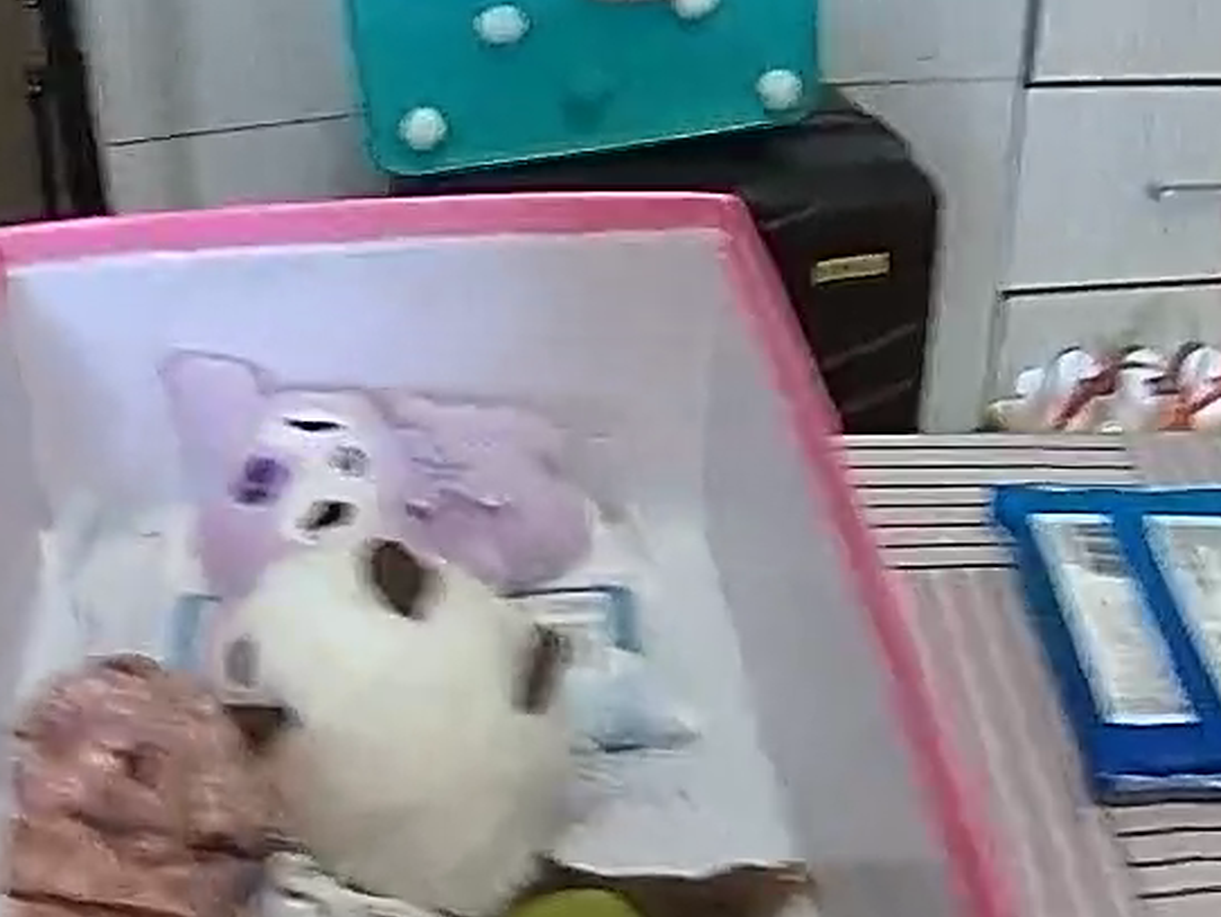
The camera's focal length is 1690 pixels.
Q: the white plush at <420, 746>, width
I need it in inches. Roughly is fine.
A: ~3 in
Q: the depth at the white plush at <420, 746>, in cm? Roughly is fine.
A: ~34 cm
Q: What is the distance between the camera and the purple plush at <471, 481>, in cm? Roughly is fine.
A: ~43 cm
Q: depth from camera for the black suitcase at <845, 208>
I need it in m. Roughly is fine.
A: ~1.06 m
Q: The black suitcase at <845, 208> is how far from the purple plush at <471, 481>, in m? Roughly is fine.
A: ~0.68 m
